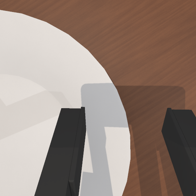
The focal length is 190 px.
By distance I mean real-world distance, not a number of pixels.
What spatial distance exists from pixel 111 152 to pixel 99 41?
0.08 metres

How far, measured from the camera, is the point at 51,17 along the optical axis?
5.59 inches

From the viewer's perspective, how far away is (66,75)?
133 mm

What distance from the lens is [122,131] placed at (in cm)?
12.9

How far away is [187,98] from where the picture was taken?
0.15 meters

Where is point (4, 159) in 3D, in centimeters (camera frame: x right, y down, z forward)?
(-7.0, 4.6, 14.3)

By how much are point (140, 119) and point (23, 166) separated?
96 mm

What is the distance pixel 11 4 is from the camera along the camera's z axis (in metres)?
0.14

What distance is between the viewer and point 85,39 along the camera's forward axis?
0.14 meters

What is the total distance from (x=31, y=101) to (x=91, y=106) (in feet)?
0.15

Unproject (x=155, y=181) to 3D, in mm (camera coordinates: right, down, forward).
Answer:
(46, 67, 150)

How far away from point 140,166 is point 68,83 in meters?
0.09

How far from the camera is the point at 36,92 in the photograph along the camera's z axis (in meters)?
0.14

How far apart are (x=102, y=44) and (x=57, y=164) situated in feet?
0.34

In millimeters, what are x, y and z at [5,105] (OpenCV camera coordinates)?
(-68, 6, 141)

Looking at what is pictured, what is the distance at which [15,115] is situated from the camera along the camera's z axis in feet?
0.46

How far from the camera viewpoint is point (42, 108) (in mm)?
142

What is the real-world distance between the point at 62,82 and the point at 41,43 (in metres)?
0.03
